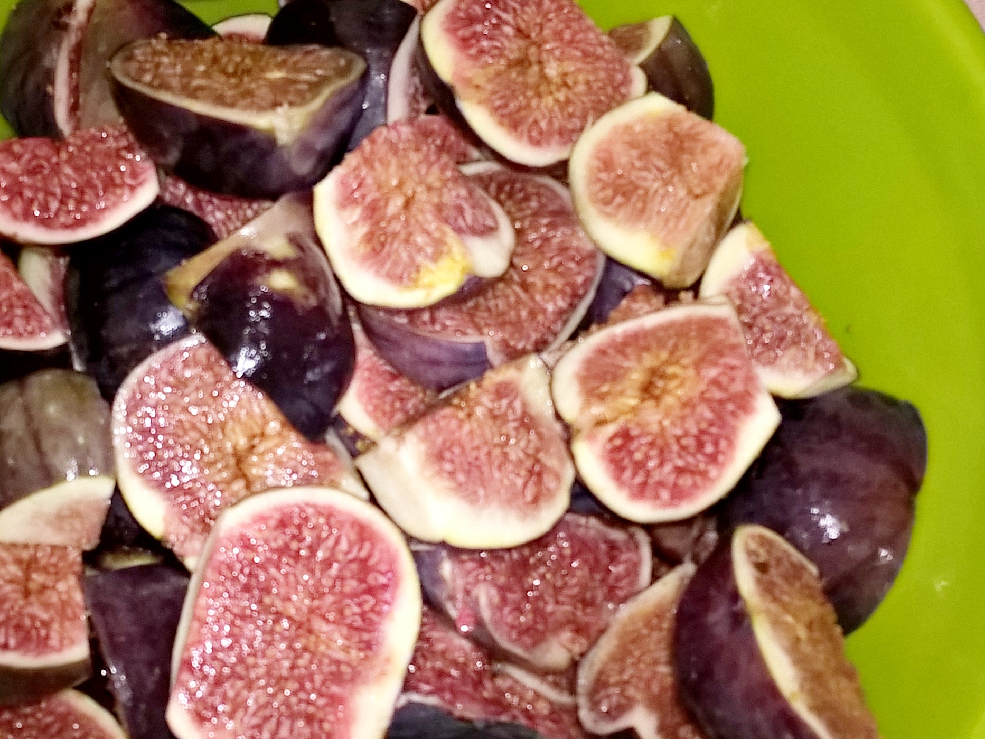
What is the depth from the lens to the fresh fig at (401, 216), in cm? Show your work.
Edges: (363, 139), (495, 277)
Real span parallel to the image plane ~ 4.4 cm
Span in the image = sqrt((495 - 363)**2 + (277 - 139)**2) = 191 px
Focal length ~ 1370 px
Depth = focal length * real span / span in the image = 1370 * 4.4 / 191 = 31.6 cm
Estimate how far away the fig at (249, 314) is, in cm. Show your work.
Edges: (204, 250), (324, 433)
Real span parallel to the image plane ~ 5.0 cm
Span in the image = sqrt((324 - 204)**2 + (433 - 250)**2) = 219 px
Depth = focal length * real span / span in the image = 1370 * 5.0 / 219 = 31.3 cm
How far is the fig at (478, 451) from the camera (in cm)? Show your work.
Edges: (368, 486), (550, 377)
Real span parallel to the image plane ~ 4.5 cm
Span in the image = sqrt((550 - 368)**2 + (486 - 377)**2) = 212 px
Depth = focal length * real span / span in the image = 1370 * 4.5 / 212 = 29.1 cm
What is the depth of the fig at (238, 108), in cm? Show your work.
Edges: (110, 82), (362, 103)
Real span parallel to the image plane ~ 5.9 cm
Span in the image = sqrt((362 - 110)**2 + (103 - 82)**2) = 253 px
Depth = focal length * real span / span in the image = 1370 * 5.9 / 253 = 31.9 cm
